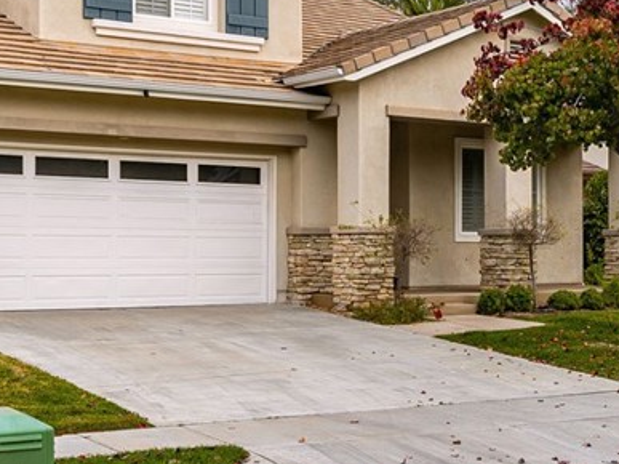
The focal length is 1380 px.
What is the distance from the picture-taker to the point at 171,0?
69.5ft

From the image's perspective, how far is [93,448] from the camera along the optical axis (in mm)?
11125

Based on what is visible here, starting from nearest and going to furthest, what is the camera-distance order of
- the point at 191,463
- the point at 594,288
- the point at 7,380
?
the point at 191,463 < the point at 7,380 < the point at 594,288

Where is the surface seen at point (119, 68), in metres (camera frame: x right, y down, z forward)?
(-2.70, -2.33, 19.58)

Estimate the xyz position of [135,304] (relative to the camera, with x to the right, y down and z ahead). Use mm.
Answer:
(-2499, 1033, 20134)

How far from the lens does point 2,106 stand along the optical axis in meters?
18.8

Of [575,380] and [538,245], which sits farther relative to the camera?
[538,245]

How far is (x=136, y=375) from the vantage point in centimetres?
1459

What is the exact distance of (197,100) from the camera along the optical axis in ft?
65.6

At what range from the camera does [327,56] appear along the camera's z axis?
21710 millimetres

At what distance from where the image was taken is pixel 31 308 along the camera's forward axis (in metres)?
19.2

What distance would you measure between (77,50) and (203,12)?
244cm

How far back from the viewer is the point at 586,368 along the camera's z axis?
1587 centimetres

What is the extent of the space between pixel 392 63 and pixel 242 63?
264cm

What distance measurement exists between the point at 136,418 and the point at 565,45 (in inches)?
296

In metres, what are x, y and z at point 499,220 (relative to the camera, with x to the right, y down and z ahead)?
(3.01, -0.19, 21.70)

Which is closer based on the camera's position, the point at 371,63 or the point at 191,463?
the point at 191,463

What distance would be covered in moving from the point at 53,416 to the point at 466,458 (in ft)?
12.1

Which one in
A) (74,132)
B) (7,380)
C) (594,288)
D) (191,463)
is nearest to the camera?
(191,463)

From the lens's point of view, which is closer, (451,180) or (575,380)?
(575,380)

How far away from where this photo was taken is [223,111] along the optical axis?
2055cm

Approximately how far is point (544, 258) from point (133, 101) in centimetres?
765

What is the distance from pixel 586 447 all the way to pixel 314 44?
13.1 m
